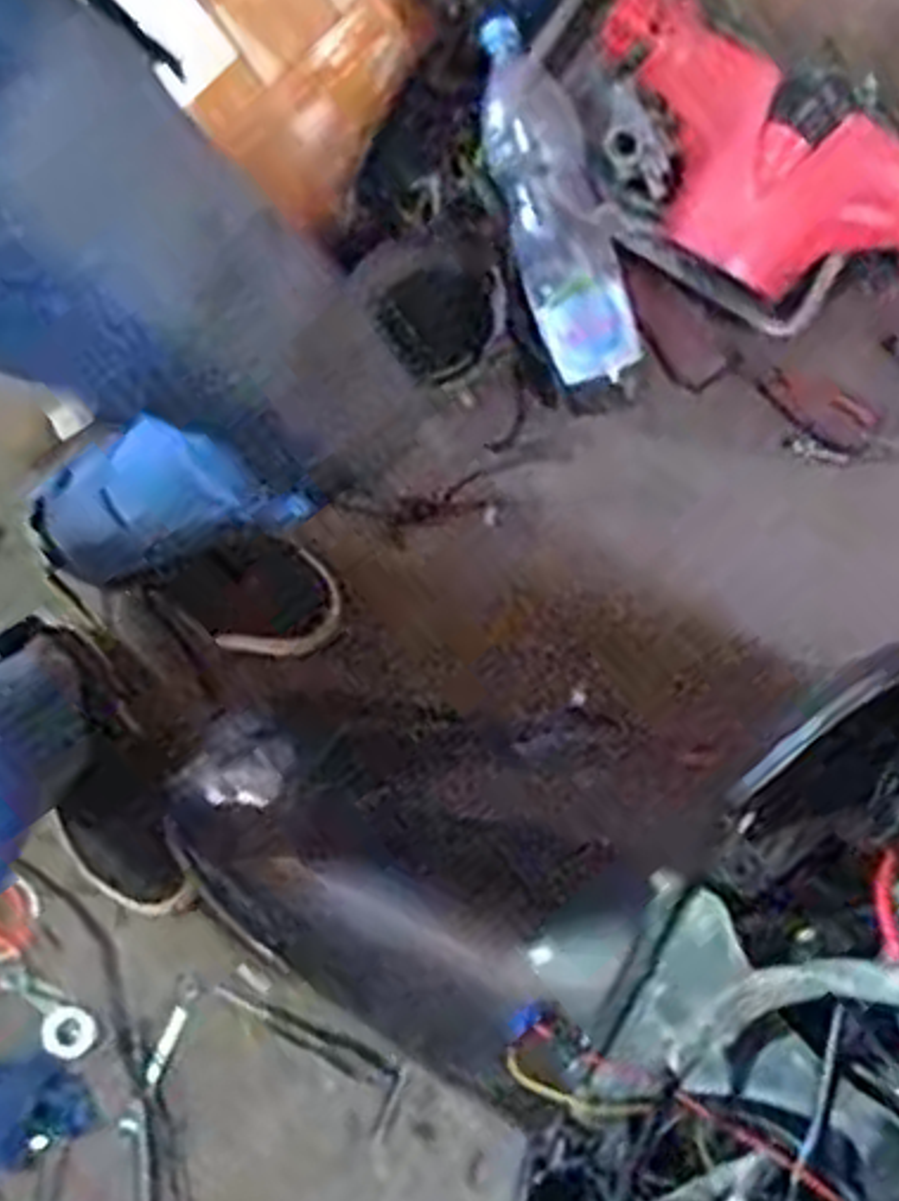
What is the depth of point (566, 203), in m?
1.197
